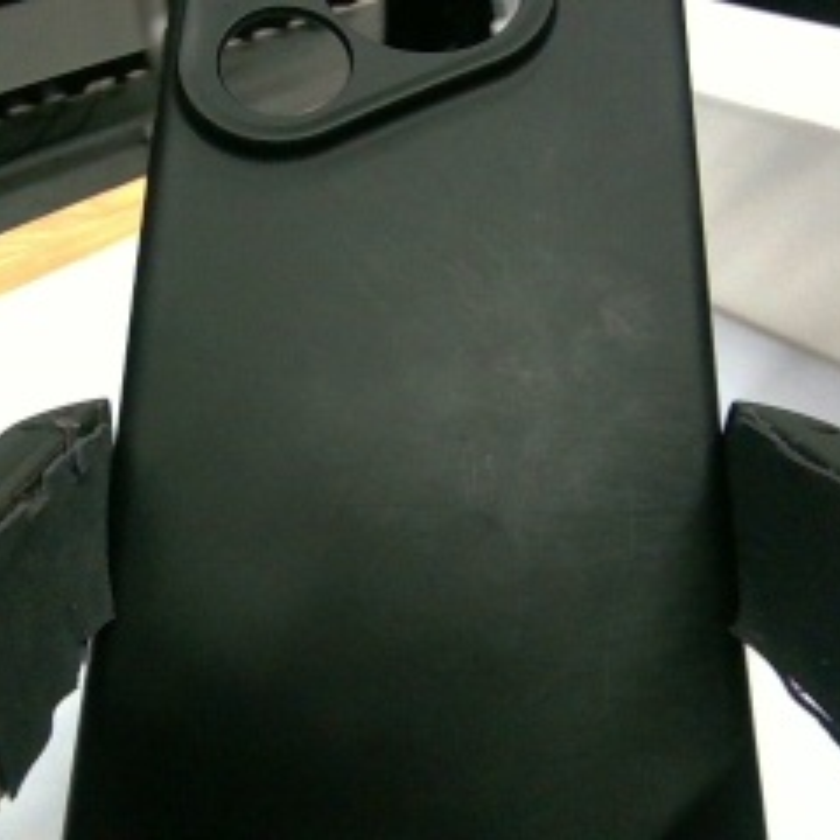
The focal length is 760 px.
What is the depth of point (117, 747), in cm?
8.0
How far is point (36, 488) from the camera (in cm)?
7.6
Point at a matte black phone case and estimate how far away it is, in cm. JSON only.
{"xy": [418, 652], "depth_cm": 8.3}
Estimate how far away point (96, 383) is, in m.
0.331
